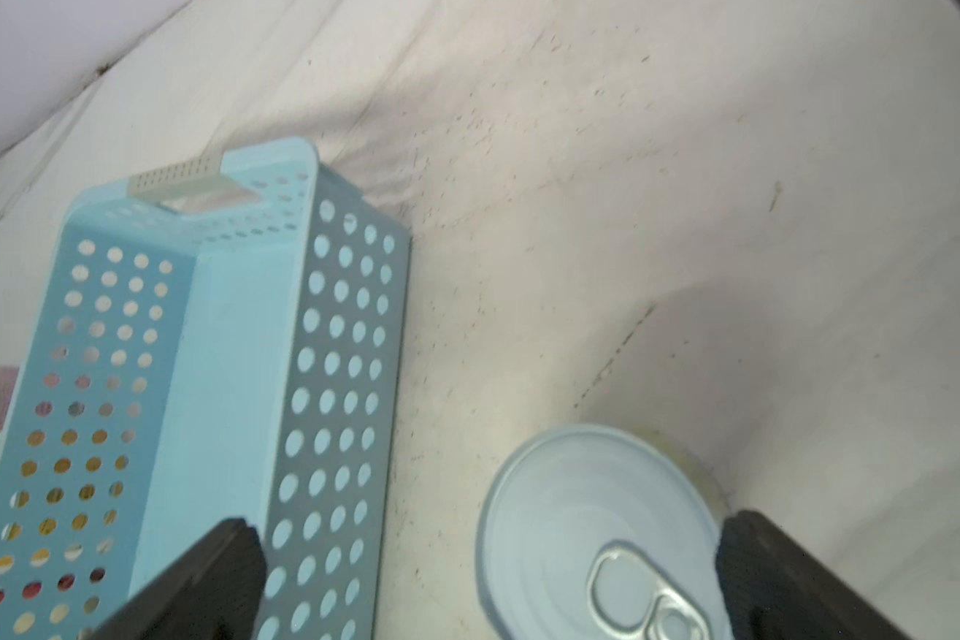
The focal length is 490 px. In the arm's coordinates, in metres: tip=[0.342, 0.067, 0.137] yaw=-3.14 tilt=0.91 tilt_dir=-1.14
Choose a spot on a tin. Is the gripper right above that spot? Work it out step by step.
Tin: at (587, 500)
Where the gripper would land: (585, 509)
Gap right in the image: about 0.001 m
Gap up in the image: about 0.002 m
Image right, in the arm's axes = (cos(yaw), sin(yaw)) = (cos(-3.14), sin(-3.14)) = (-1.000, -0.002)
Image up, in the arm's axes = (-sin(yaw), cos(yaw)) = (0.002, -1.000)
Move = gap right * image right + gap up * image up = 0.001 * (-1.000, -0.002) + 0.002 * (0.002, -1.000) = (-0.001, -0.002) m
Goal = tip + move = (0.342, 0.067) + (-0.001, -0.002) = (0.341, 0.065) m
Length of the move = sqrt((-0.001)^2 + (-0.002)^2) = 0.002 m
Lined up (within 0.02 m)? 0.002 < 0.02, so yes
